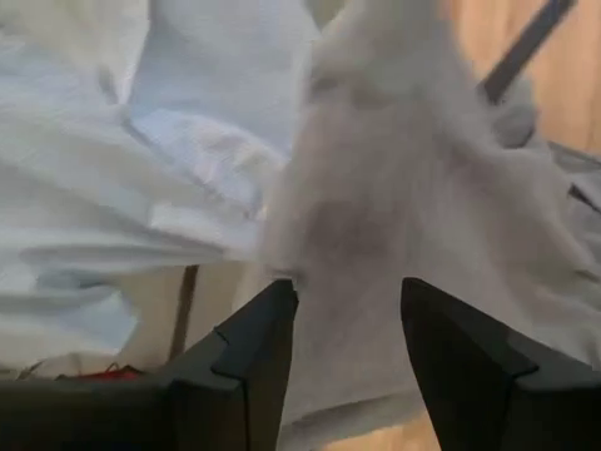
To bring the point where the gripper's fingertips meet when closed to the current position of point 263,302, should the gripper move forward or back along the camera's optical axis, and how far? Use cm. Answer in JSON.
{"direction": "back", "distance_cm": 2.1}

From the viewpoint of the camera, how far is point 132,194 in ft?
1.260

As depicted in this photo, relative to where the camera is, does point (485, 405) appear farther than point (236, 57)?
No

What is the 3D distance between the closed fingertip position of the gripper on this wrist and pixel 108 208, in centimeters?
32.9

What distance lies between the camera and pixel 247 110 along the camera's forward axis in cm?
45.7

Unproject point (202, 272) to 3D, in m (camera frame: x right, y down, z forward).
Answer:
(-0.399, 0.192, 1.668)

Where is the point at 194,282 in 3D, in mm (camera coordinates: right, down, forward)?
(-432, 234, 1675)

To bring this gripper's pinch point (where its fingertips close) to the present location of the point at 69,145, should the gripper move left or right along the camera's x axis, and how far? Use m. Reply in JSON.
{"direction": "left", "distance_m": 0.199}

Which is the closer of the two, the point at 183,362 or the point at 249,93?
the point at 183,362

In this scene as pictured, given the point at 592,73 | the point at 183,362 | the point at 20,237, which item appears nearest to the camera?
the point at 183,362

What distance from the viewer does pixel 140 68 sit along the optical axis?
37.5cm

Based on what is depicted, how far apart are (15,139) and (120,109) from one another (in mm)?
83

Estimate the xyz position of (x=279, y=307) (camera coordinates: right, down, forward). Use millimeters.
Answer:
(-4, 17, 86)

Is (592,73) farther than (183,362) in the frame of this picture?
Yes

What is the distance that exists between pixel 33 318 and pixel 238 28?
1.119ft

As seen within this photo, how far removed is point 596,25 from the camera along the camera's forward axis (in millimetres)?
439

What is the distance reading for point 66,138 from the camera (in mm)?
328

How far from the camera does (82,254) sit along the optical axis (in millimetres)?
388

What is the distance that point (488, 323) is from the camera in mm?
76

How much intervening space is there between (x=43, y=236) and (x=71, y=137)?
0.303ft

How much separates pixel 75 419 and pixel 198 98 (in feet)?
1.387

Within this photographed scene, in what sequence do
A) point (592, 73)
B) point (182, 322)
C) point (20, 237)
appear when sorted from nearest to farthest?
point (20, 237) → point (592, 73) → point (182, 322)

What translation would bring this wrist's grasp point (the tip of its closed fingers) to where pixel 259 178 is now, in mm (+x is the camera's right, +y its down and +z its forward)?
(-59, -72, 345)

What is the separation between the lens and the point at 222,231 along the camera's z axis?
44.4 cm

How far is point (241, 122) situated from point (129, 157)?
0.137m

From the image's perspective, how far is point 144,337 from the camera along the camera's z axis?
1741mm

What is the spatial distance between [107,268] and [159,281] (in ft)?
4.652
